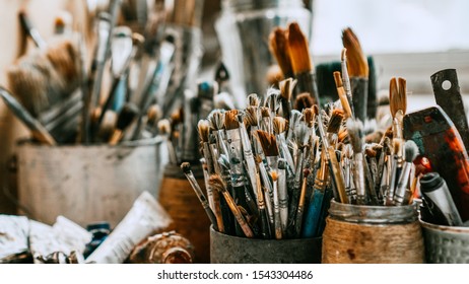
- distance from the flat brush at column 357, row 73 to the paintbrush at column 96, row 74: 39.3 cm.
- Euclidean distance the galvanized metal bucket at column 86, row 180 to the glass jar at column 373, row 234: 43.6 cm.
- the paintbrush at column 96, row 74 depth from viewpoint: 101.7 cm.
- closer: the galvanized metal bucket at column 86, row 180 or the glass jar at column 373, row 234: The glass jar.
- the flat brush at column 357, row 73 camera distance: 74.3 cm.
